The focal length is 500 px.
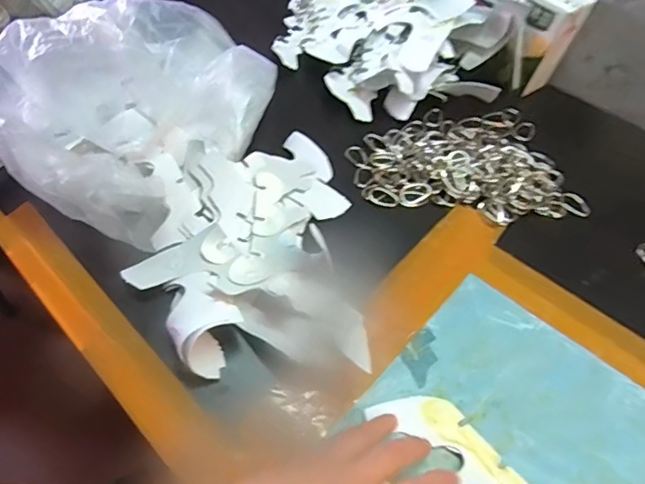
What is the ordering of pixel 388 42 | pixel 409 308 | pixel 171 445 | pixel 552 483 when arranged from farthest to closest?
1. pixel 388 42
2. pixel 409 308
3. pixel 552 483
4. pixel 171 445

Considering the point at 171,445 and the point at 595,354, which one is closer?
the point at 171,445

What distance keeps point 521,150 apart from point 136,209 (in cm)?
40.1

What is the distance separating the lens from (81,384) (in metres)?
0.956

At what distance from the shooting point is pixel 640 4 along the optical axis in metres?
0.580

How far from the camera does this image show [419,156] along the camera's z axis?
55.5 cm

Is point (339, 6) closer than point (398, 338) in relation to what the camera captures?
No

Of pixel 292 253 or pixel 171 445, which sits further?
pixel 292 253

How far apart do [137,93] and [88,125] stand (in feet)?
0.194

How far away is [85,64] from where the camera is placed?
0.448 m

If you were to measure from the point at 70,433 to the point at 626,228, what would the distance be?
957 mm

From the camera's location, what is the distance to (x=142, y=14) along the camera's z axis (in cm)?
56.4

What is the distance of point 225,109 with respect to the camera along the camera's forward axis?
0.491 m

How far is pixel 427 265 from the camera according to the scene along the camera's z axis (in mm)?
483

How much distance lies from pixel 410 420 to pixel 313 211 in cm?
20.7

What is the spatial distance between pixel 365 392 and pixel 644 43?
1.566ft

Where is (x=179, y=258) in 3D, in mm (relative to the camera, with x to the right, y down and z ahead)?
(-132, 15, 437)

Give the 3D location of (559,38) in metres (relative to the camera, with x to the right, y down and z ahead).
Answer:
(0.240, -0.216, 0.593)

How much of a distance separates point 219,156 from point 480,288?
0.267 meters

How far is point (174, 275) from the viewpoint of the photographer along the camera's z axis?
42.6cm

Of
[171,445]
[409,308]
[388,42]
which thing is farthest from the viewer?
[388,42]

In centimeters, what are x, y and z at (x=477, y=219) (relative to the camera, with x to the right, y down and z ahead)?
(14.1, -2.2, 52.1)

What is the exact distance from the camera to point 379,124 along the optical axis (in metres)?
0.589
